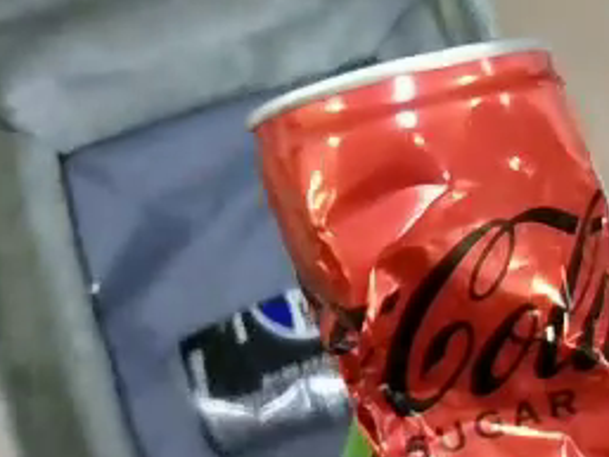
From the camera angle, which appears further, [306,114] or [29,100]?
[29,100]

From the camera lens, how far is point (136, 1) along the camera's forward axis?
37.5 cm

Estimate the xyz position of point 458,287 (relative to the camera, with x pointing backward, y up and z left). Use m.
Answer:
(-0.117, -0.008, -0.021)

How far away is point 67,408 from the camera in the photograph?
0.35m

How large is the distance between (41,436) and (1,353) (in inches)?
1.44

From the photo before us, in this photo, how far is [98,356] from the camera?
15.05 inches

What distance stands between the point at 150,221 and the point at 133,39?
0.09 metres

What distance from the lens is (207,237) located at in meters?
0.40

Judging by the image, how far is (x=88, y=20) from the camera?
1.228 feet

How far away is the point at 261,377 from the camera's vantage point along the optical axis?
0.34 m

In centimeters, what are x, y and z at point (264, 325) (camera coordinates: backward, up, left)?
(-34.9, -3.9, 1.7)

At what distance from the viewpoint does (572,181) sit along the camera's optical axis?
0.396ft

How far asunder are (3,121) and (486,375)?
0.33 metres

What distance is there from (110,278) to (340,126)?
300 mm

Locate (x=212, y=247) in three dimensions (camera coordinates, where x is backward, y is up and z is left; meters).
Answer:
(-0.400, -0.009, 0.043)

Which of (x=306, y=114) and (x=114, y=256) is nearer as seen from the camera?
(x=306, y=114)

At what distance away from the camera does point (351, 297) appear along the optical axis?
0.12 meters

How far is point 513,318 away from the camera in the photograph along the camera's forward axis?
117 millimetres

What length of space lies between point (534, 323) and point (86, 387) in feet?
0.96

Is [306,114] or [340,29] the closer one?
[306,114]
